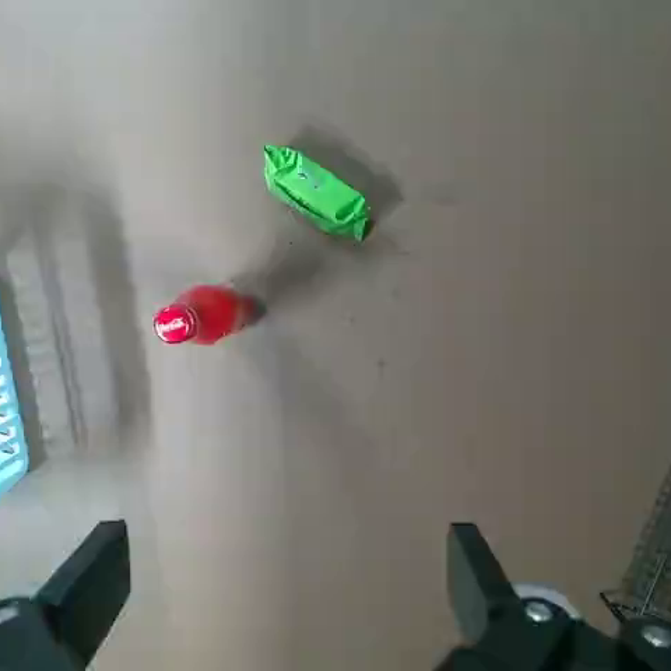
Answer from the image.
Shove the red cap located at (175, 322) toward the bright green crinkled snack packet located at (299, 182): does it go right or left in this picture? right
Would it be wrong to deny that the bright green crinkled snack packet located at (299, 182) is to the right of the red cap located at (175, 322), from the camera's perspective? yes
